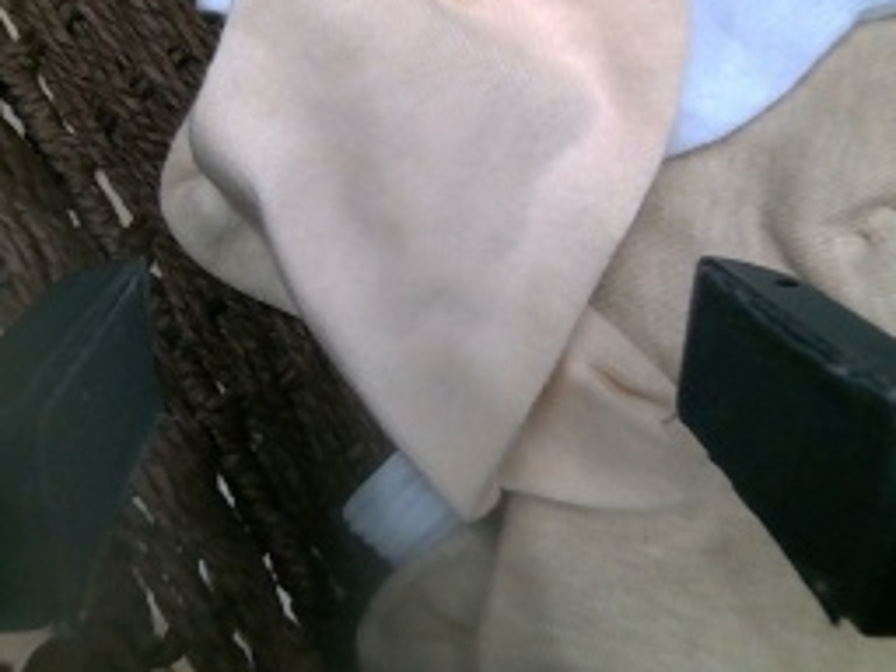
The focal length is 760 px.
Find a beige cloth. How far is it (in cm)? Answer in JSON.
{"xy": [414, 162], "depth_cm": 12.7}
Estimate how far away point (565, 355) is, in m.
0.133
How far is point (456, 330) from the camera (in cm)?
12.8
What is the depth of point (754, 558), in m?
0.132
